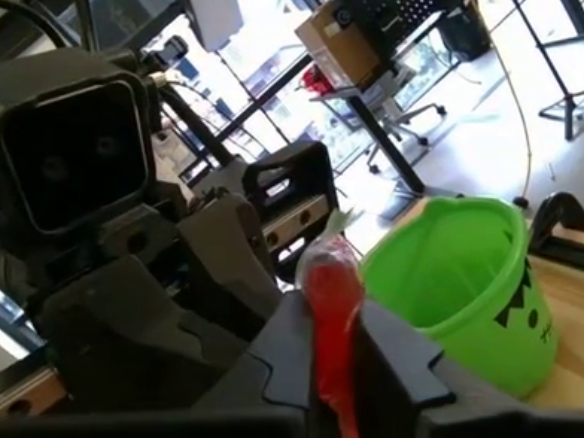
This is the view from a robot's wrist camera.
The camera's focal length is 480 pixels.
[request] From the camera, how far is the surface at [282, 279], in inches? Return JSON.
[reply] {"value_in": 8.2}
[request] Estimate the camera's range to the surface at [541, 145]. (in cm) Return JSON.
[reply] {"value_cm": 236.2}
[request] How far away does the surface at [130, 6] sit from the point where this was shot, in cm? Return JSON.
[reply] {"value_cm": 325.0}
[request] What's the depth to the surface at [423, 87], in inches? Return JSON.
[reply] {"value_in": 140.9}
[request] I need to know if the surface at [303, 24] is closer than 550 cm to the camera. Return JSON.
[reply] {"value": true}
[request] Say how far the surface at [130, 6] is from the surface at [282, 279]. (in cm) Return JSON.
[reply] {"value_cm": 353.8}
